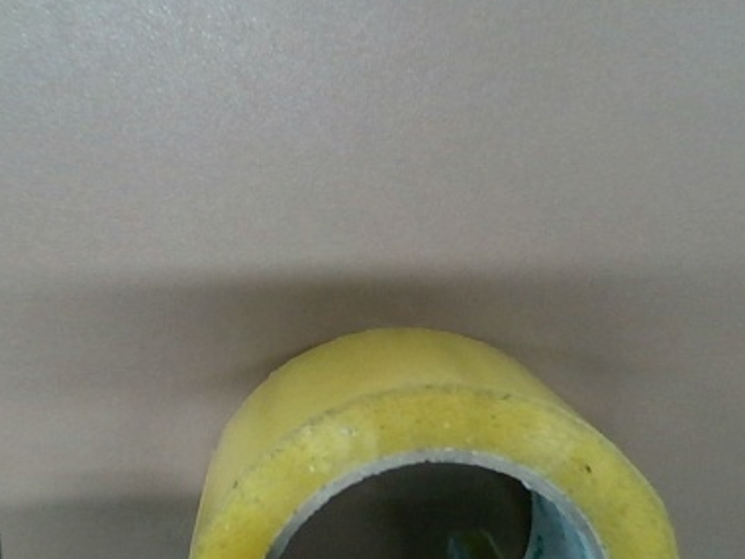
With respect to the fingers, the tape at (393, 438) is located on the right.
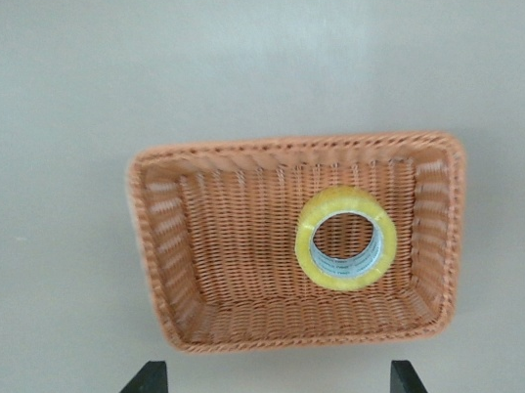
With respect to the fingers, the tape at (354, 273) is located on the right.
